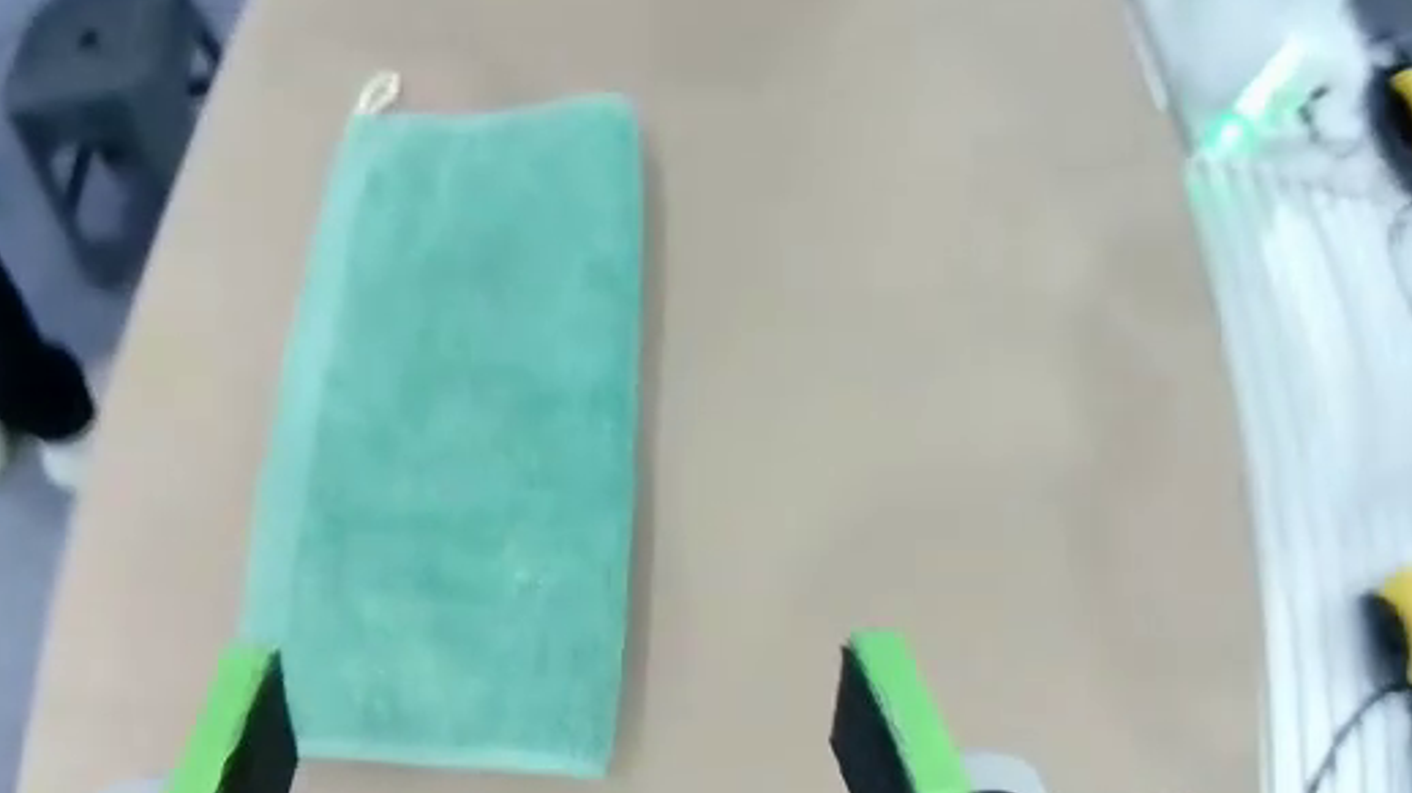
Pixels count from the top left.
[request] To spot the towel located at (x=462, y=431) near the beginning of an edge-to-edge sweep of the photo, should the sweep begin at the right or left edge? Return JSON.
[reply] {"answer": "left"}
[request] Splitting the photo down the middle, which half would be wrong to throw away if the towel located at (x=462, y=431) is needed, left or right? Return JSON.
[reply] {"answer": "left"}
